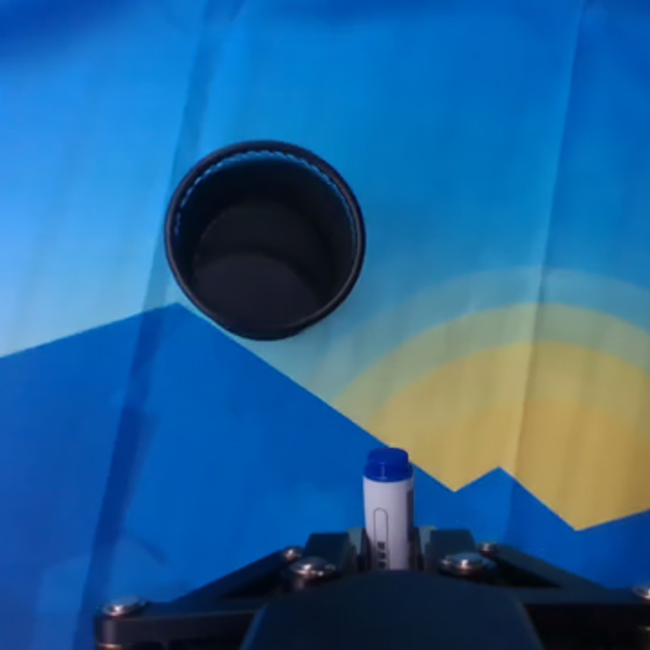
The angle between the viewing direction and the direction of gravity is 7 degrees.
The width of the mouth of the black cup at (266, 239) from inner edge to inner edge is 8.1 centimetres.
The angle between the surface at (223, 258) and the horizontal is 1 degree.
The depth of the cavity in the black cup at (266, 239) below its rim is 9.1 centimetres.
